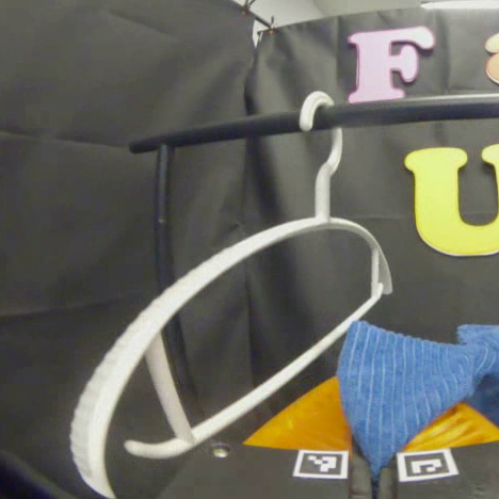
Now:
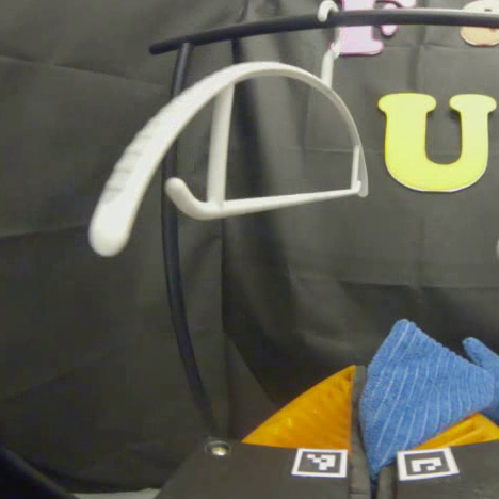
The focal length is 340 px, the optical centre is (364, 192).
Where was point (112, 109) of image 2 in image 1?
[119, 181]
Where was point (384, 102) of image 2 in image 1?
[411, 160]
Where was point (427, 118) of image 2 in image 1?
[458, 175]
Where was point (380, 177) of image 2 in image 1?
[412, 246]
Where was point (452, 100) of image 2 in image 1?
[484, 152]
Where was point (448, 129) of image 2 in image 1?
[482, 185]
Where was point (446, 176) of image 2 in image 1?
[483, 238]
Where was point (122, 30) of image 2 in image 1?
[121, 95]
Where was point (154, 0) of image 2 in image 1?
[154, 59]
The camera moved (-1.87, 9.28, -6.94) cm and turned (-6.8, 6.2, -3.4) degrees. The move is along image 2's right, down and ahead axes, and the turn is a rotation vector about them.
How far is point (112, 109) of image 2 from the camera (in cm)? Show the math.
Match in image 1: (119, 181)
Lens distortion: too large to triangulate
Estimated depth ≈ 63.2 cm
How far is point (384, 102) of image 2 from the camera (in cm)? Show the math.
Match in image 1: (411, 160)
Lens distortion: too large to triangulate
Estimated depth ≈ 96.8 cm
